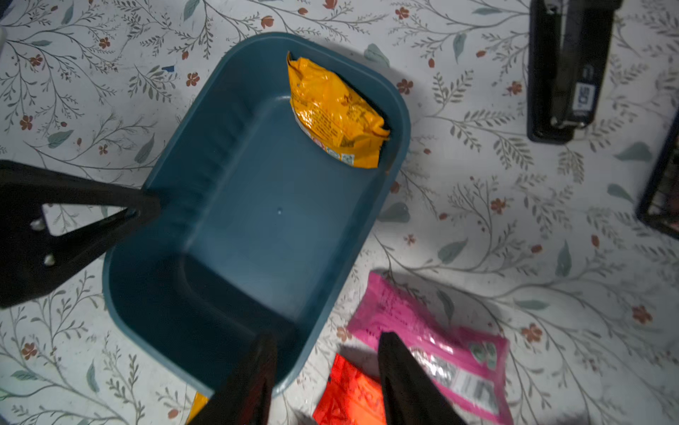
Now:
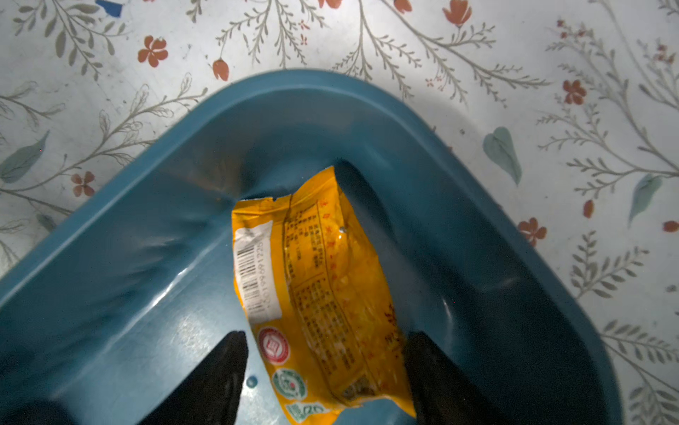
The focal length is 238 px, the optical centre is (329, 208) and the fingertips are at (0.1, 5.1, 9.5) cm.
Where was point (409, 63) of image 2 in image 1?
[314, 34]
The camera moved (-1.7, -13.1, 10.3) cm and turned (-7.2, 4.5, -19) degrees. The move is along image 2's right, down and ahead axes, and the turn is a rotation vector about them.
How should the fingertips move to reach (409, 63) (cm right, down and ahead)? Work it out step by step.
Match in image 1: (314, 34)
Lens distortion: small, but non-square pixels can throw off triangulation
Depth by eye ≈ 13.6 cm
Right of the camera ≈ 4.6 cm
Down from the camera ≈ -7.7 cm
Offset = (right, down, depth) - fingertips = (4.6, -7.7, 13.6) - (0.1, 5.1, 9.5) = (4.5, -12.8, 4.1) cm
If I closed now, would that point be between the fingertips? no
